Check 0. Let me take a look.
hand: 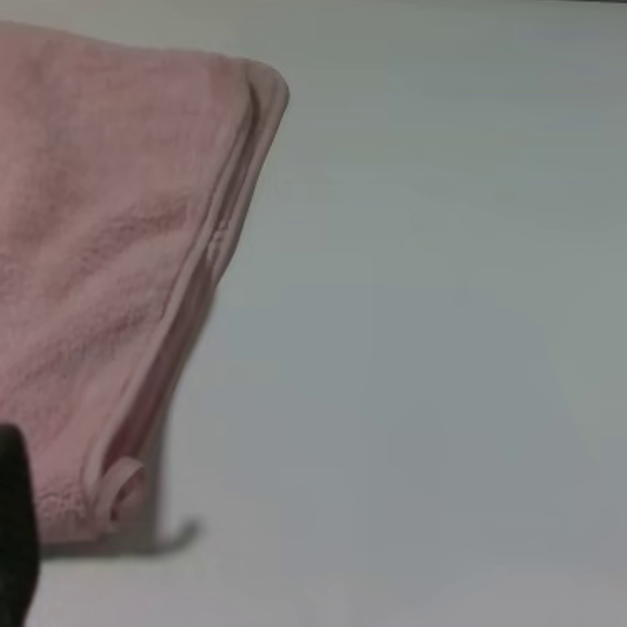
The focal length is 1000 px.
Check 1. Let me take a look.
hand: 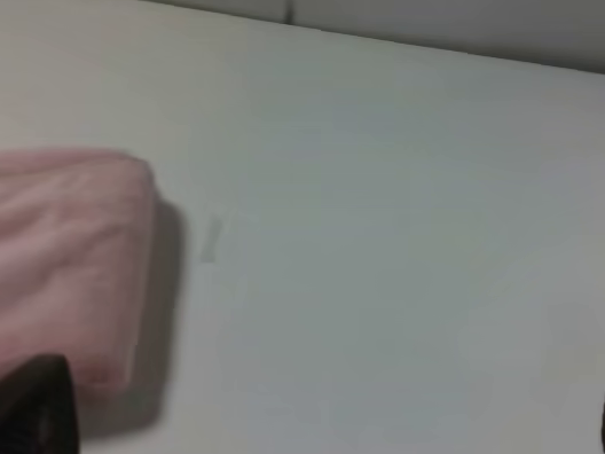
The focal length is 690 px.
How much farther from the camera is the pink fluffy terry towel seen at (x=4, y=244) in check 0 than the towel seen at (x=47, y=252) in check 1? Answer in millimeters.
91 mm

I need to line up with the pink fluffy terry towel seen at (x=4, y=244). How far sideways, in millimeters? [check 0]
Left by 176 mm

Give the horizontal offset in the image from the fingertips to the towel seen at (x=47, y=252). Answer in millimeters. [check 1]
Left by 148 mm

